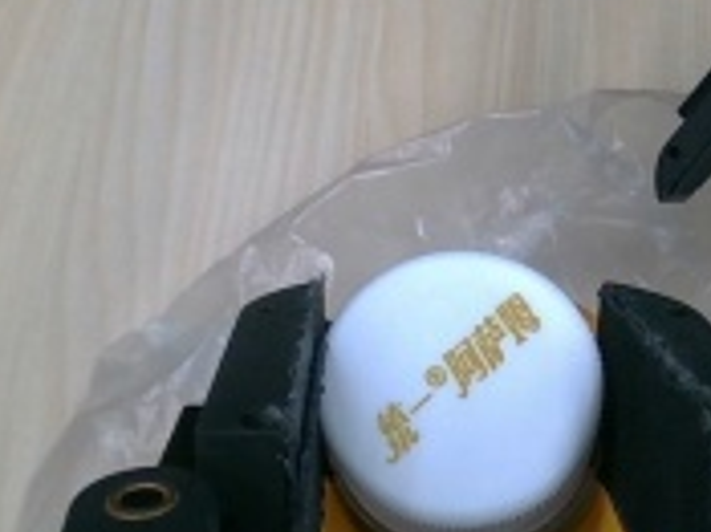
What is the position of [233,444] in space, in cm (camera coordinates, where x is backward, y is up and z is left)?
(-7.5, -1.5, 1.0)

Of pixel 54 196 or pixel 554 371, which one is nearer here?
pixel 554 371

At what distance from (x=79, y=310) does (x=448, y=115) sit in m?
0.150

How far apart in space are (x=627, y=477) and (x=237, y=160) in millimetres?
255

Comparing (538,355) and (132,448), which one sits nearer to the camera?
(538,355)

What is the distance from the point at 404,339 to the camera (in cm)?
9.7

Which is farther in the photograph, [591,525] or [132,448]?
[132,448]

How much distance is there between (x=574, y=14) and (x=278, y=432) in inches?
11.97

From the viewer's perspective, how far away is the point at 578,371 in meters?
0.094

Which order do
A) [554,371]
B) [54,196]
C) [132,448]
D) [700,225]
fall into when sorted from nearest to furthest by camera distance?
[554,371]
[132,448]
[700,225]
[54,196]

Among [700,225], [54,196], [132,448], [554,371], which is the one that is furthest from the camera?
[54,196]

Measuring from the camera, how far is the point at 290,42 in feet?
1.137

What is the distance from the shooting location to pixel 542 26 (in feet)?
1.121

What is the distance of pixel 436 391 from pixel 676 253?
204mm

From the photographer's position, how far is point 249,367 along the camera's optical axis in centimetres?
8.8

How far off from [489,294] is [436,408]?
1.5 cm

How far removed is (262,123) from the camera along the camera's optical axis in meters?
0.334

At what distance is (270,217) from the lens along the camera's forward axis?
31.9 cm

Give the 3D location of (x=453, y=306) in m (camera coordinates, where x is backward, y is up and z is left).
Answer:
(-0.099, -0.005, -0.011)

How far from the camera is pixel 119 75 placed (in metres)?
0.347

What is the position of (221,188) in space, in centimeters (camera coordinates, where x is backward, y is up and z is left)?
(-32.5, 2.8, 4.8)

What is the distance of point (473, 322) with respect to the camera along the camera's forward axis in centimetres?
9.7

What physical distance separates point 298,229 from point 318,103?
0.106 meters
